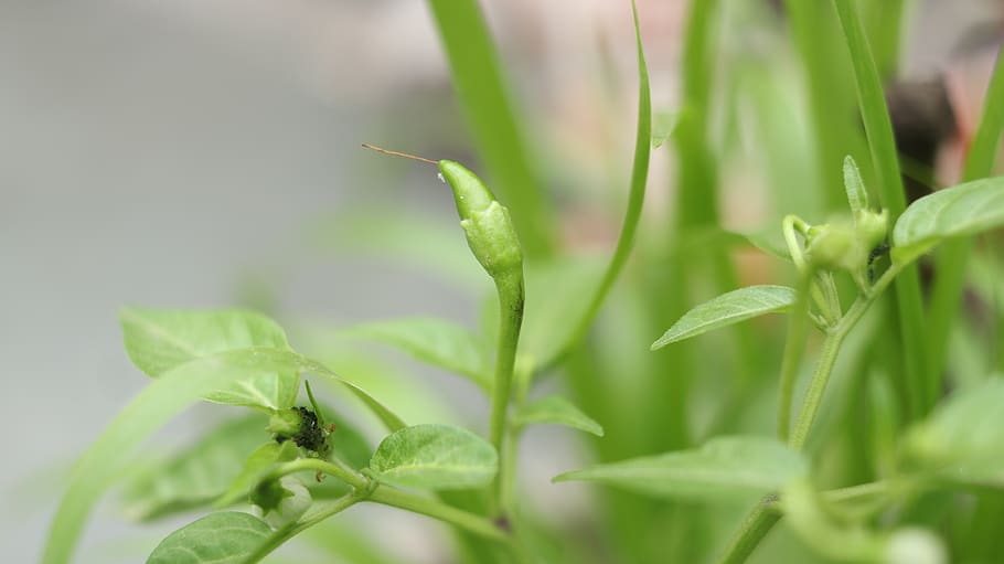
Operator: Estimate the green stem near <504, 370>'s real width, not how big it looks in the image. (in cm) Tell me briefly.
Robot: 0.2 cm wide.
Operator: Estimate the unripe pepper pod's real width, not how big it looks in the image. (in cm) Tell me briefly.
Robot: 0.6 cm wide.
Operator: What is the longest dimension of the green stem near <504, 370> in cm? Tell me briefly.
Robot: Around 2.9 cm long.
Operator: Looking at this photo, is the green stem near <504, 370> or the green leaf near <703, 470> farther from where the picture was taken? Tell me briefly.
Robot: the green stem
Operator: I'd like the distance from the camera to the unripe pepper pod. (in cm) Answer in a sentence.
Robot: The camera is 16.0 cm from the unripe pepper pod.
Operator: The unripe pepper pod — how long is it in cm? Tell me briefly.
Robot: around 1.5 cm
